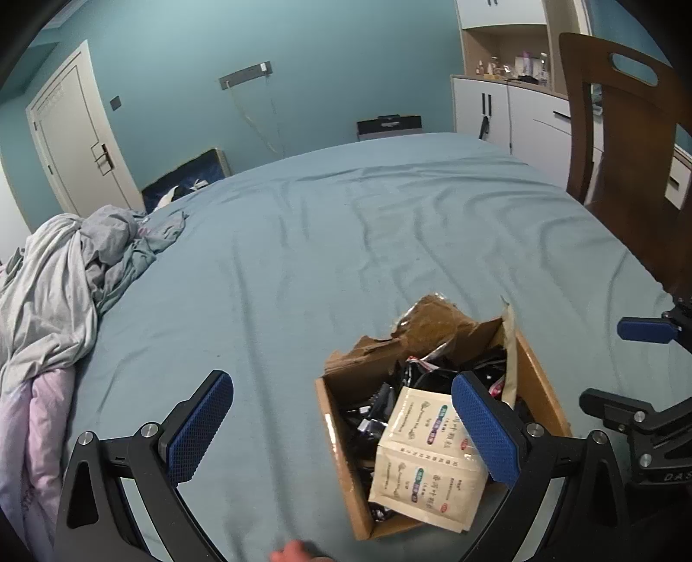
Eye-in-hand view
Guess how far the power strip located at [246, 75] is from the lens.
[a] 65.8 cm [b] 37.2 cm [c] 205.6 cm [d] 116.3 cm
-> d
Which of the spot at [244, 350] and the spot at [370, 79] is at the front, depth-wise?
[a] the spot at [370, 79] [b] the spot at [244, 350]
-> b
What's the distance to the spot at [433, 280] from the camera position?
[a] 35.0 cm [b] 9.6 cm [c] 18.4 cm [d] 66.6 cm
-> a
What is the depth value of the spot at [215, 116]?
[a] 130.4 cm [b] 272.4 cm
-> a
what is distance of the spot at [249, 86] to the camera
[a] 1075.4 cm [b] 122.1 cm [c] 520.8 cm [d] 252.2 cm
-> b
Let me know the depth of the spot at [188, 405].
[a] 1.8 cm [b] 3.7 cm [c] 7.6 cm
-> c
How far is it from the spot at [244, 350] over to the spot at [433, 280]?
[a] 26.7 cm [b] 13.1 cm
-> a
